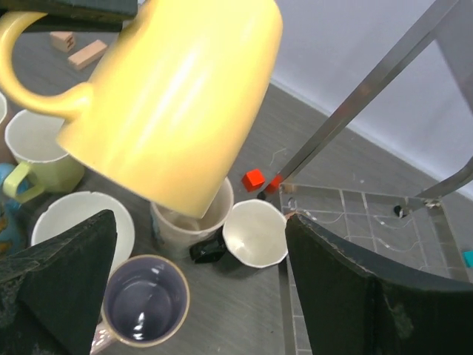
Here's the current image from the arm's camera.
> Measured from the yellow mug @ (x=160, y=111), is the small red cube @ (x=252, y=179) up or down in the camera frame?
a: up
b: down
b
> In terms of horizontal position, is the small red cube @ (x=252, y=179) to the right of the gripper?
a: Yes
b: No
a
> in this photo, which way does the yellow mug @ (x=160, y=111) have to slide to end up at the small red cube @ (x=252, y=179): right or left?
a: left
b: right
b
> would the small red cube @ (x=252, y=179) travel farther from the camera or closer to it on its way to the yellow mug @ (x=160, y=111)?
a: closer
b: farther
a
